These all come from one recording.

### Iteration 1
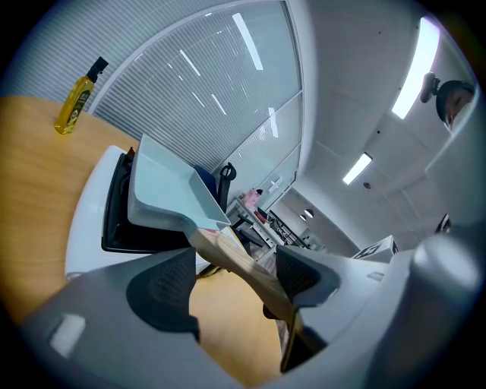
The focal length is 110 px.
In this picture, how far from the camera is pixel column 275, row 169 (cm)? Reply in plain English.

It's 214 centimetres away.

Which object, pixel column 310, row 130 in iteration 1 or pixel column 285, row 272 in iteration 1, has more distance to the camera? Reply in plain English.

Pixel column 310, row 130 in iteration 1, I'd say.

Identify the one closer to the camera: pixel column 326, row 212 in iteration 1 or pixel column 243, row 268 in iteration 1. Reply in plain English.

Pixel column 243, row 268 in iteration 1 is the nearer one.


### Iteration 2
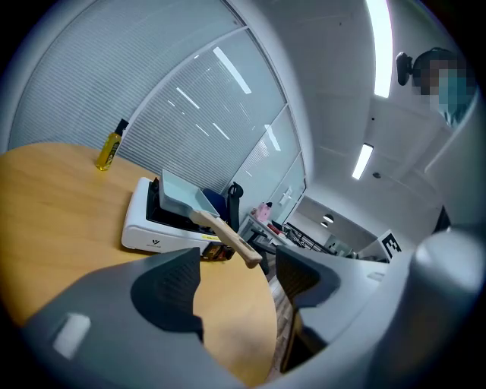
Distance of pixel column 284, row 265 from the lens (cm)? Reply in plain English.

It's 7 centimetres away.

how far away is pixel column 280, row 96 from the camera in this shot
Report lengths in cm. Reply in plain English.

Depth: 120 centimetres.

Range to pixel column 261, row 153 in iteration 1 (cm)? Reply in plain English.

It's about 152 centimetres away.

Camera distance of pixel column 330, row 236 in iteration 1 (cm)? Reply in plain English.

Approximately 365 centimetres.

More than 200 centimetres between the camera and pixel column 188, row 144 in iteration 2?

No

